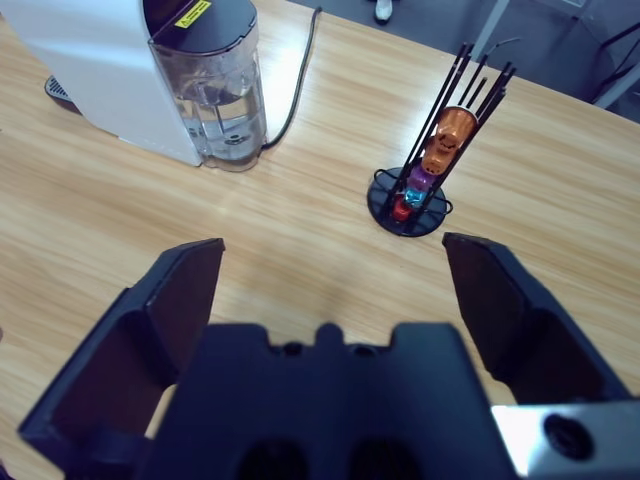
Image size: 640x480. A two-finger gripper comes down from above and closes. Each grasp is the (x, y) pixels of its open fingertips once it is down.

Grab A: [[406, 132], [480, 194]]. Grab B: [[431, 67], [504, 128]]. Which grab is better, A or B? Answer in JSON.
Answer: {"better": "B", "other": "slips"}

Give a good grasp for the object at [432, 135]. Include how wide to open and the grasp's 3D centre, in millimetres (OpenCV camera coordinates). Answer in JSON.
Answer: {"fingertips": [[428, 84], [499, 122]], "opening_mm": 71, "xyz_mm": [120, -134, 262]}

